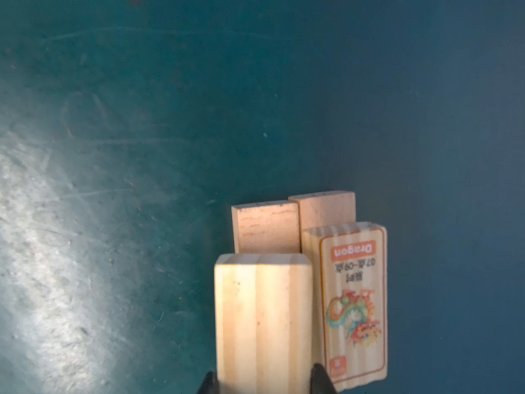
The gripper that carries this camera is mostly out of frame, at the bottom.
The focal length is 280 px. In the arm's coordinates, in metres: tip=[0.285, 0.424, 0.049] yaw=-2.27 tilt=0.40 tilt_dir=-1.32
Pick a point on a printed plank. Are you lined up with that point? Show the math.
Printed plank: pixel (354, 299)
Going straight down, the gripper lands at: (247, 384)
Offset right in the picture ≈ 0.044 m
Offset up in the picture ≈ 0.021 m
Picture right, in the arm's axes = (cos(yaw), sin(yaw)) = (cos(-2.27), sin(-2.27)) = (-0.644, -0.765)
Picture up, in the arm's axes = (-sin(yaw), cos(yaw)) = (0.765, -0.644)
Move = offset right × picture right + offset up × picture up = 0.044 × (-0.644, -0.765) + 0.021 × (0.765, -0.644) = (-0.012, -0.047) m
Goal = tip + move = (0.285, 0.424) + (-0.012, -0.047) = (0.273, 0.377) m
Length of the move = √((-0.012)² + (-0.047)²) = 0.049 m
Lined up (within 0.02 m)? 0.049 ≥ 0.02, so no
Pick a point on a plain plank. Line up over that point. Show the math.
Plain plank: pixel (261, 321)
Going straight down, the gripper lands at: (247, 384)
Offset right in the picture ≈ 0.003 m
Offset up in the picture ≈ 0.025 m
Picture right, in the arm's axes = (cos(yaw), sin(yaw)) = (cos(-2.27), sin(-2.27)) = (-0.644, -0.765)
Picture up, in the arm's axes = (-sin(yaw), cos(yaw)) = (0.765, -0.644)
Move = offset right × picture right + offset up × picture up = 0.003 × (-0.644, -0.765) + 0.025 × (0.765, -0.644) = (0.017, -0.018) m
Goal = tip + move = (0.285, 0.424) + (0.017, -0.018) = (0.302, 0.406) m
Length of the move = √(0.017² + (-0.018)²) = 0.025 m
Already lined up (within 0.02 m)? 0.025 ≥ 0.02, so no
